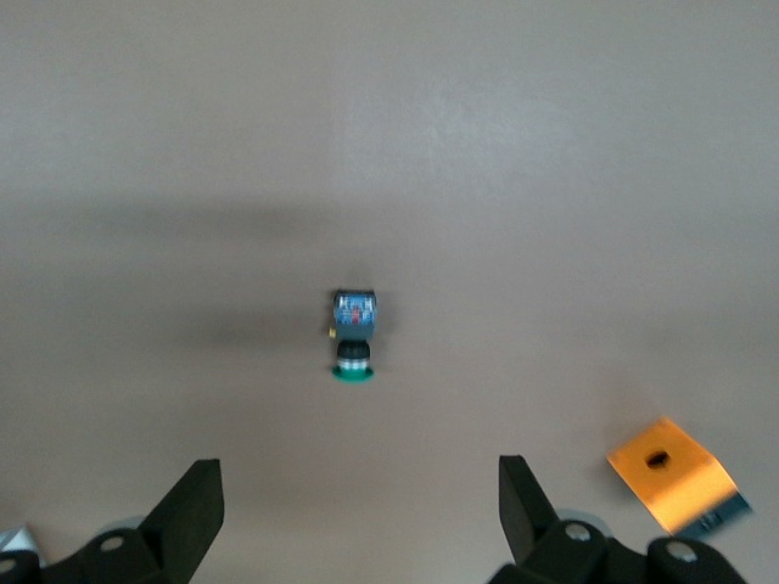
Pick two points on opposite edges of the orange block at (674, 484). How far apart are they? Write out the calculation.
Real size ≈ 7.0 cm
Opposite edges: (647, 507), (710, 455)
Size in the image = √((710 - 647)² + (507 - 455)²) = 82 px
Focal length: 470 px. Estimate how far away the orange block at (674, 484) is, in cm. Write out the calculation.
Distance from the camera = focal length · real size / size in the image = 470 · 7.0 / 82 = 40.1 cm
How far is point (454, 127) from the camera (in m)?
0.385
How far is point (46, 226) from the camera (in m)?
0.393
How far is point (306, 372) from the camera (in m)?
0.433
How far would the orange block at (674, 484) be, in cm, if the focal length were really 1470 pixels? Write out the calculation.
Distance from the camera = focal length · real size / size in the image = 1470 · 7.0 / 82 = 125.5 cm
